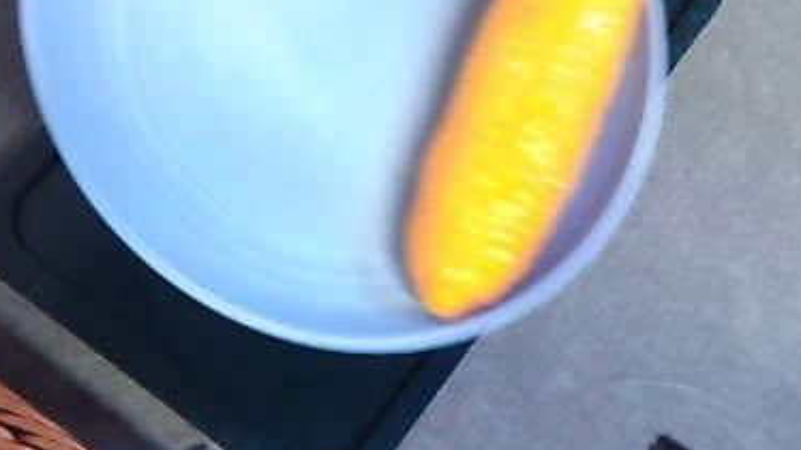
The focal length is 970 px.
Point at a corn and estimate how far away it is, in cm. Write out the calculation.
Position in the image: (512, 142)
Edges: (455, 87), (592, 147)
Size in the image = sqrt((592 - 455)^2 + (147 - 87)^2) = 150 px
Physical size ≈ 5.2 cm
Depth = focal length * physical size / size in the image = 970 * 5.2 / 150 = 33.6 cm
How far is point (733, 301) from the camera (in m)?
0.38
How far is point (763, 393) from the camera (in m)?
0.37
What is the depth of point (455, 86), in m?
0.35
